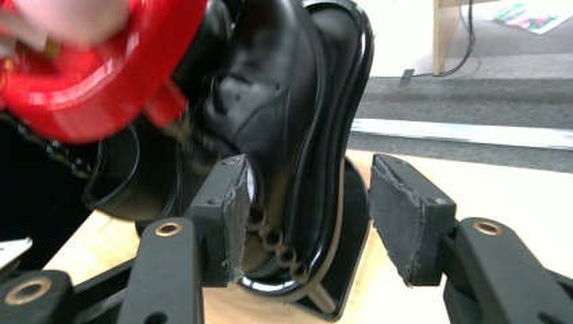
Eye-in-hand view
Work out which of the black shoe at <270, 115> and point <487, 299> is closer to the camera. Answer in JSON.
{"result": "point <487, 299>"}
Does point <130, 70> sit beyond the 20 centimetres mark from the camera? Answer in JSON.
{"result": false}
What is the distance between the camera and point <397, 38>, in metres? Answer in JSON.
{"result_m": 1.78}
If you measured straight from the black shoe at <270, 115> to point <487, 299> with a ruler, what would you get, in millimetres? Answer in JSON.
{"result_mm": 205}
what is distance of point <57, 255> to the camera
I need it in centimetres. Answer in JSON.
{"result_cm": 57}
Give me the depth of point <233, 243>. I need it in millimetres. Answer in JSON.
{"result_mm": 78}
